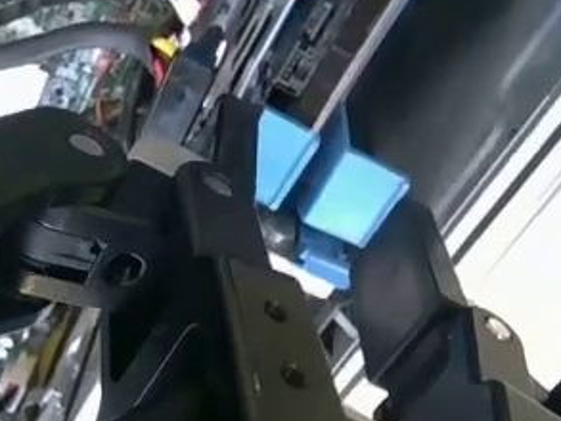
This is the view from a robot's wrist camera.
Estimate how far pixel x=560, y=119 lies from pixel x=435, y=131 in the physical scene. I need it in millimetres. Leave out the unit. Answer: 64
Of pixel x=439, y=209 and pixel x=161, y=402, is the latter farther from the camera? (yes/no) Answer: No
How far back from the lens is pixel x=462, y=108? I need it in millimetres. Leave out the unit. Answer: 244
